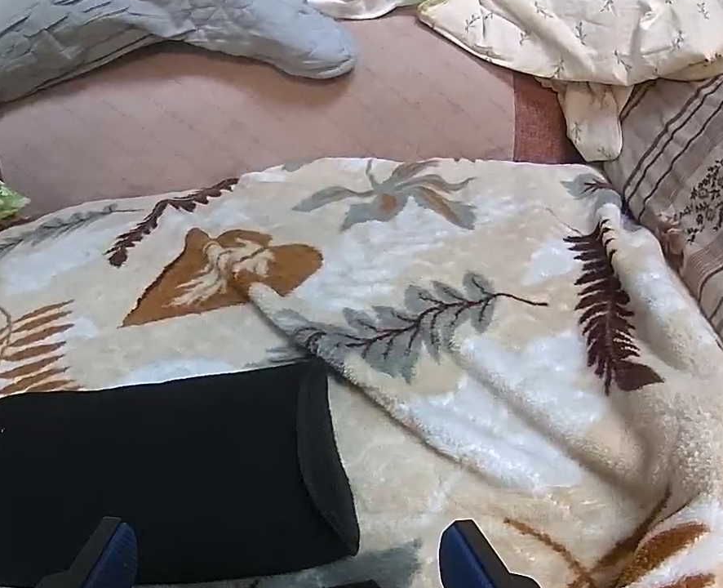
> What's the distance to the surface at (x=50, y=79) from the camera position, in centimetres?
roughly 48.0 cm
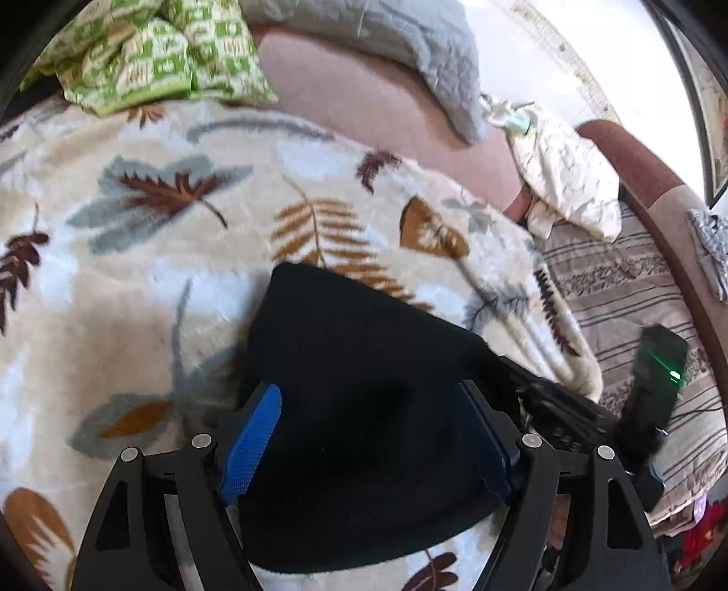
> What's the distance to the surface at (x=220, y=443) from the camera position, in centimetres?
roughly 7.1 cm
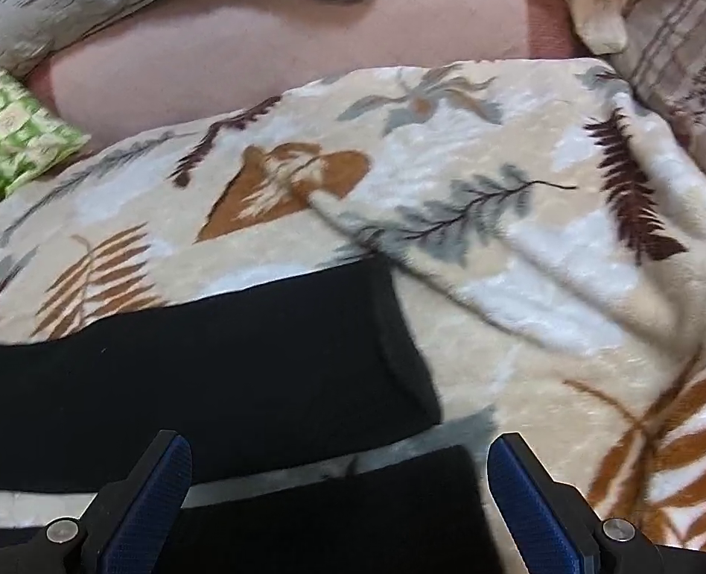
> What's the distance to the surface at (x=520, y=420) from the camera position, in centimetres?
roughly 18.7 cm
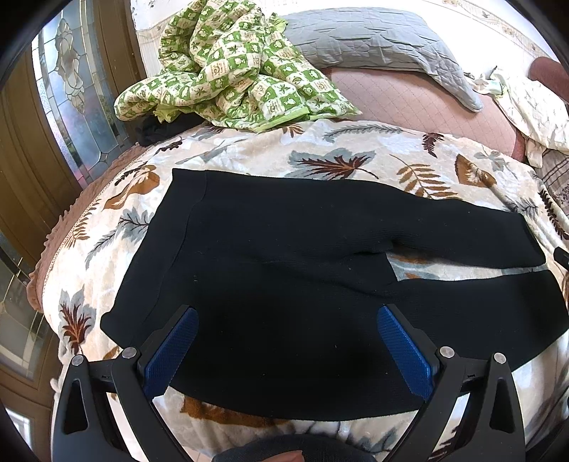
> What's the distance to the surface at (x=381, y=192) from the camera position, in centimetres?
roughly 25.7 cm
